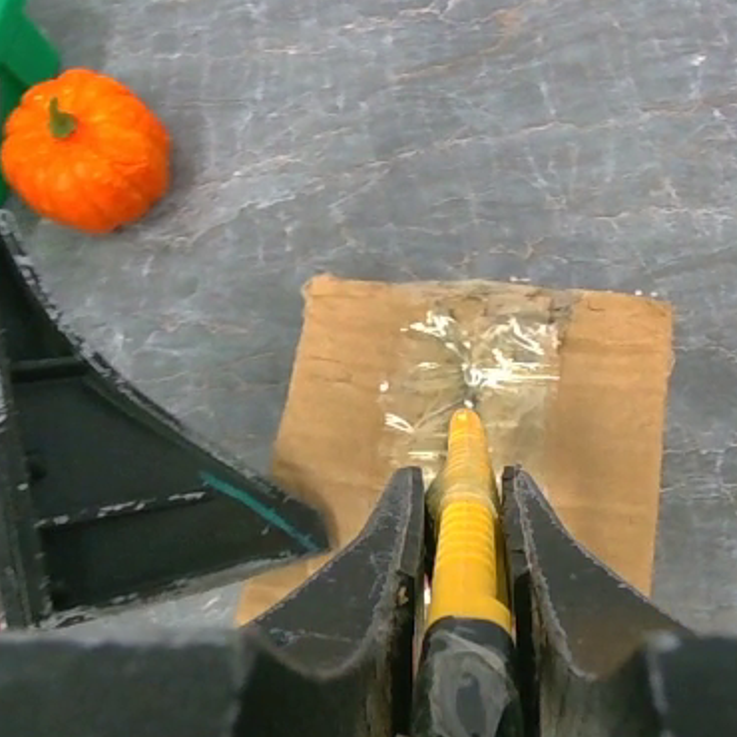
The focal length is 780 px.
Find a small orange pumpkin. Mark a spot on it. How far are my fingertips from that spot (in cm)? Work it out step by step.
Where the fingertips would meet: pixel (464, 493), depth ≈ 14.9 cm
Small orange pumpkin: pixel (84, 156), depth ≈ 37.0 cm
Forward = object depth - fingertip depth = 37.0 - 14.9 = 22.1 cm
Right of the fingertips ≈ -18.6 cm
Down from the fingertips ≈ -13.4 cm
Distance = √(forward² + right² + down²) = √(22.1² + (-18.6)² + (-13.4)²) = 31.8 cm
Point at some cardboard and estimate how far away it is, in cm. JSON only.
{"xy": [588, 441], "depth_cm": 22.7}
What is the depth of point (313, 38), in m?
0.431
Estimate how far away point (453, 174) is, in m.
0.401
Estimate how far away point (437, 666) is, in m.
0.088
